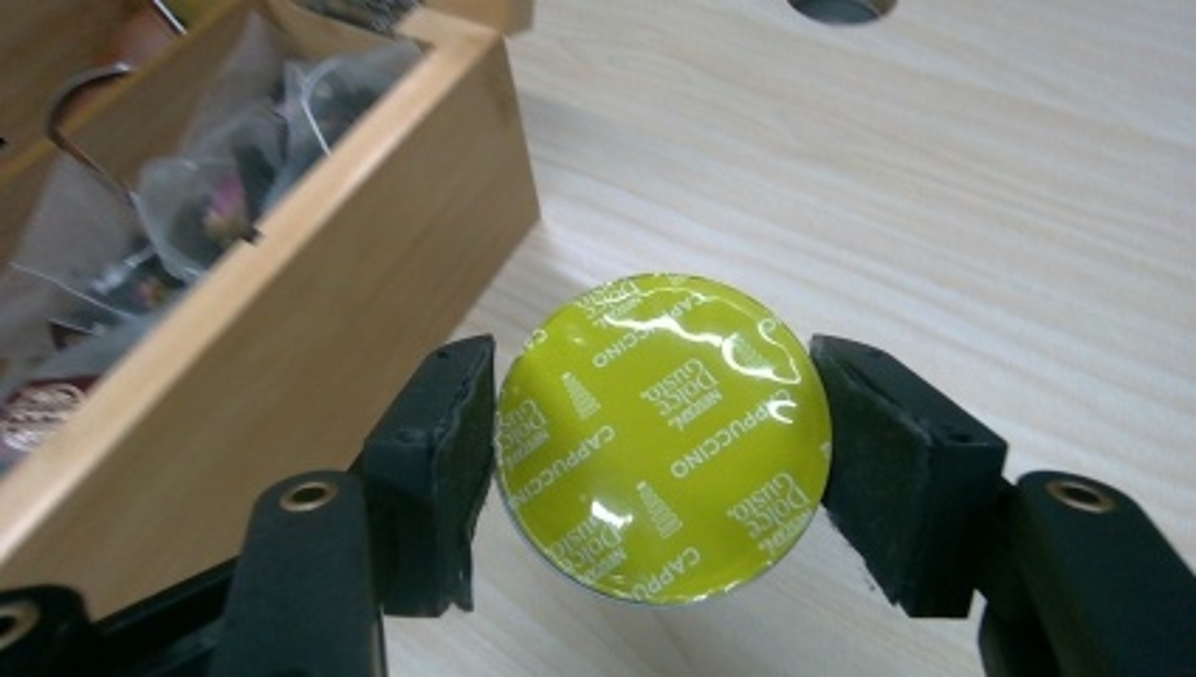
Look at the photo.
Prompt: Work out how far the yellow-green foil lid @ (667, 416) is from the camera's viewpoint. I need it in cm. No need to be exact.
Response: 8 cm.

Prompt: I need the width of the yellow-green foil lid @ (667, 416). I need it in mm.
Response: 46 mm.

